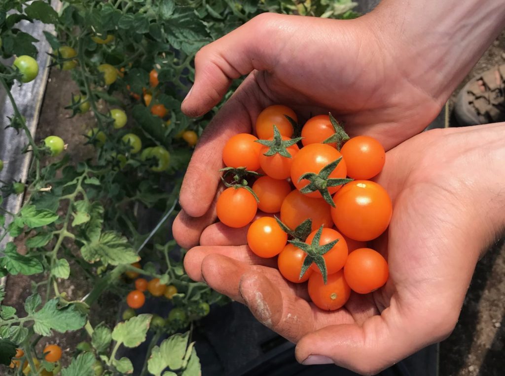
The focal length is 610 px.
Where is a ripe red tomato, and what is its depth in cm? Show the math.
Location: (362, 210)
Opposite edges: (350, 237), (373, 182)
Size in the image = sqrt((373 - 350)**2 + (237 - 182)**2) = 60 px
True size ~ 2.9 cm
Distance from the camera = focal length * true size / size in the image = 610 * 2.9 / 60 = 29.5 cm
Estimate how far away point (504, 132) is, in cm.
29.7
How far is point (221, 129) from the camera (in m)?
0.333
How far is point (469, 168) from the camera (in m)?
0.290
